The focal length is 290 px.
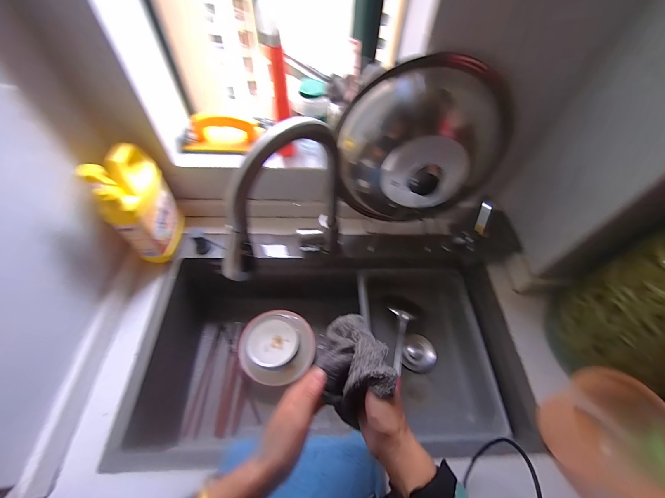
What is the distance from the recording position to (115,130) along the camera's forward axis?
582 mm

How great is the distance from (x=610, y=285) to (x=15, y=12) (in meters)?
0.92

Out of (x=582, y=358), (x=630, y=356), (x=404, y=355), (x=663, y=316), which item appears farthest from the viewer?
(x=404, y=355)

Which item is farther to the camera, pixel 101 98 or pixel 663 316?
pixel 101 98

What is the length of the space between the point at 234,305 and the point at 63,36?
2.012 ft

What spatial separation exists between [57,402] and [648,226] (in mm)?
914

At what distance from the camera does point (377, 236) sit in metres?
0.67

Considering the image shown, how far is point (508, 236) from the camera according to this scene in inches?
25.92

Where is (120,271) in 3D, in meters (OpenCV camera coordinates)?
(-0.423, 0.046, 0.578)

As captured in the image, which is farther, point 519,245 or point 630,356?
point 519,245

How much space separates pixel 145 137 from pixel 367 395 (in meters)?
0.68

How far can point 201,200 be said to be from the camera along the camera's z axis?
0.72m

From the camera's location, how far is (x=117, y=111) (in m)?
0.57

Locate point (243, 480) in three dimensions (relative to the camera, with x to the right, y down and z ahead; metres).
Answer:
(-0.086, 0.223, 0.279)

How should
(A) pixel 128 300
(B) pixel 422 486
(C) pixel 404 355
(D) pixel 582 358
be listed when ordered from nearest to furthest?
(B) pixel 422 486 < (D) pixel 582 358 < (A) pixel 128 300 < (C) pixel 404 355

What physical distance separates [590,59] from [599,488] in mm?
706

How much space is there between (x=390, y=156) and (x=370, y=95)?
10.7cm

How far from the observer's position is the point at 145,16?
19.22 inches

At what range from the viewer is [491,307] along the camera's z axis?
64.5cm

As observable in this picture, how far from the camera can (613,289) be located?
44.1cm

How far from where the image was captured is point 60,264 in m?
0.45

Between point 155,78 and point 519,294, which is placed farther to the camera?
point 519,294

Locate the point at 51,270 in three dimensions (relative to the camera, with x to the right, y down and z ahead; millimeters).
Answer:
(-418, 32, 431)
